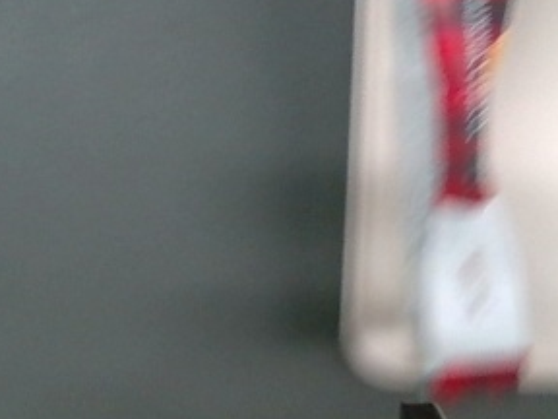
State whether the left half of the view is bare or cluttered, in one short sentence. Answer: The left half of the view is bare.
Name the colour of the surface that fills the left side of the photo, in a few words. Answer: Dark grey
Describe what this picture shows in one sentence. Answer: A blurry red and white object lies over a pale, tray-like item with a rounded corner, beside a plain dark grey surface.
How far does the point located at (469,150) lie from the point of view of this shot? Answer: around 349 mm
